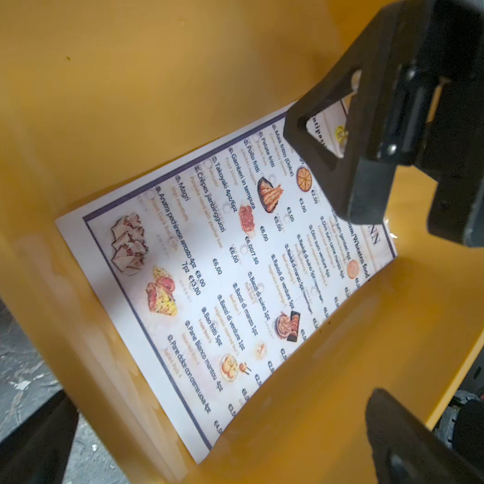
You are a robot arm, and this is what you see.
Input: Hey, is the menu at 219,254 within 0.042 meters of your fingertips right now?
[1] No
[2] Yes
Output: 1
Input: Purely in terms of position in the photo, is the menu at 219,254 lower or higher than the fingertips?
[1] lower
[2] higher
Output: 2
